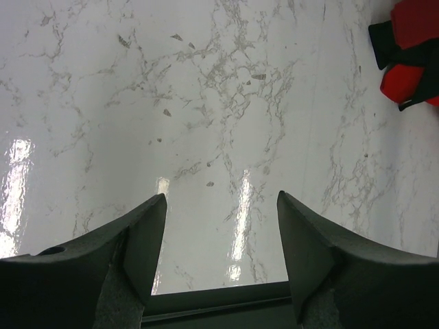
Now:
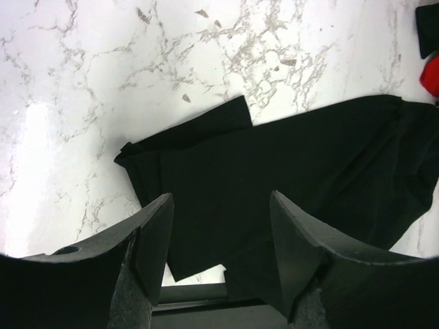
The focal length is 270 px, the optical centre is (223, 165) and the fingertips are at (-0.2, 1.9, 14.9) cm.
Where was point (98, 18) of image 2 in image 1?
[82, 45]
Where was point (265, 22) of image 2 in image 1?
[235, 42]
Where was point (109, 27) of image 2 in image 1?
[93, 52]
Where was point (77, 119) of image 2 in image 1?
[65, 136]
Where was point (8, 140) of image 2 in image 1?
[0, 157]
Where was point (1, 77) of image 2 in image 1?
out of view
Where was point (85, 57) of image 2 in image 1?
[71, 79]
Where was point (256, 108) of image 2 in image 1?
[233, 119]
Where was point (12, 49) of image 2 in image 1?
[4, 74]
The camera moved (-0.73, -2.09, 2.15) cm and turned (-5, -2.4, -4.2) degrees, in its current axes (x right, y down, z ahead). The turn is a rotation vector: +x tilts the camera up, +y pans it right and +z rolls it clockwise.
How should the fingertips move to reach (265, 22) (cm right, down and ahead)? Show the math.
Same point in image 1: (235, 42)
Lens distortion: small
Corrected for the turn = (235, 42) rotated by (5, 2.4, 4.2) degrees = (257, 14)
Parallax in x = 257 - 265 = -8 px, too small to triangulate
Estimated depth ≈ 32.1 cm
Right of the camera ≈ 5.1 cm
Down from the camera ≈ -17.3 cm
From the fingertips = (right, down, depth) - fingertips = (5.1, -17.3, 32.1) - (-0.2, 1.9, 14.9) = (5.3, -19.2, 17.2) cm
Between the fingers? no
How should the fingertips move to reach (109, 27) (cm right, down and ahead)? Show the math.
Same point in image 1: (93, 52)
Lens distortion: small, but there's too little parallax to triangulate reliably
Estimated depth ≈ 24.7 cm
Right of the camera ≈ -10.6 cm
Down from the camera ≈ -12.8 cm
From the fingertips = (right, down, depth) - fingertips = (-10.6, -12.8, 24.7) - (-0.2, 1.9, 14.9) = (-10.4, -14.7, 9.8) cm
Between the fingers? no
